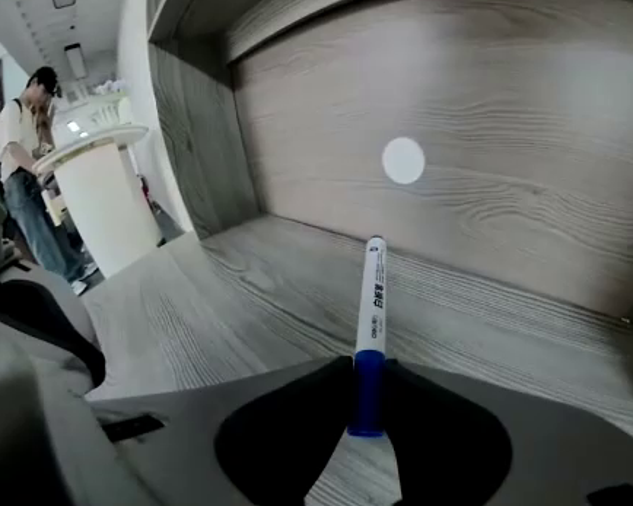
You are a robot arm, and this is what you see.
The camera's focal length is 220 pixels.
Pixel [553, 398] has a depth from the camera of 0.079 meters.
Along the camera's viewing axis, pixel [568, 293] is 0.123 meters out.
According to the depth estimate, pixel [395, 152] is 0.201 meters from the camera.
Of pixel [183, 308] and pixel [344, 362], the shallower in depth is pixel [344, 362].
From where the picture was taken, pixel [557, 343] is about 0.105 meters away.
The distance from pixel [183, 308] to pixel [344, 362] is 0.224 meters.
